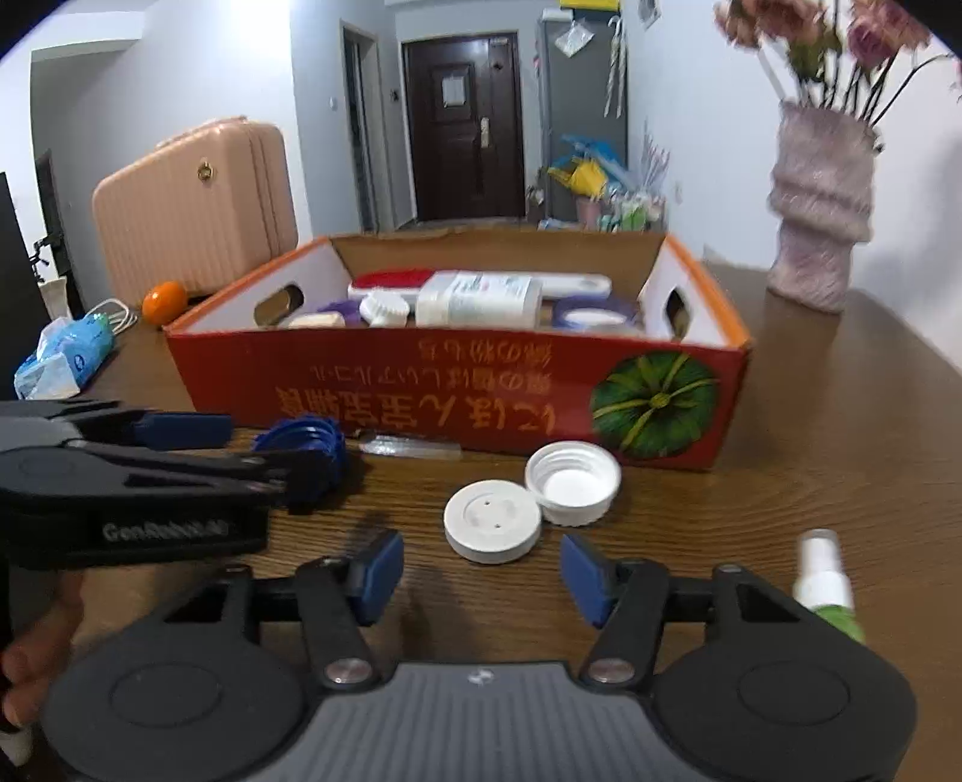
Does dragging the small spray bottle at (824, 587) rightward take it away from the middle of the image?
[a] no
[b] yes
-> b
Dragging a cursor across the photo from the right edge to the left edge, which would it pass first, the flat white lid at (492, 520) or the small spray bottle at (824, 587)?
[a] the flat white lid
[b] the small spray bottle
-> b
At a constant speed, which of the small spray bottle at (824, 587) or the flat white lid at (492, 520) would the camera reach sooner if heading straight for it?
[a] the small spray bottle
[b] the flat white lid
-> a
